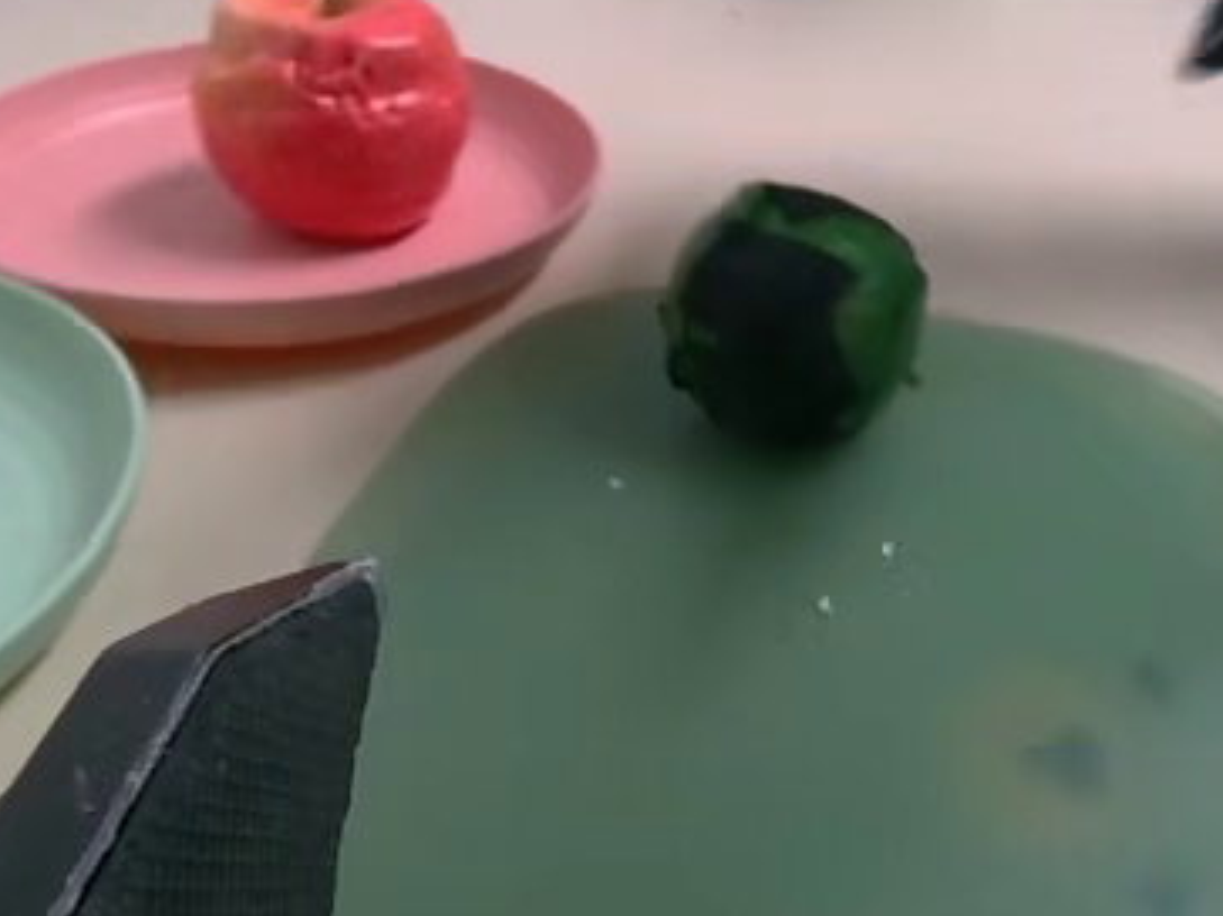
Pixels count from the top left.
If a bug swapped left and right in a detector, which object would it wrongly call the right one, the dark green-and-black ball or the pink-red apple?
the pink-red apple
Starting your eye at the dark green-and-black ball in the image and moving it to the pink-red apple, does your gaze move right or left?
left
Which half of the picture (left or right) would you mask so that the pink plate at pixel (72, 183) disappears?
left
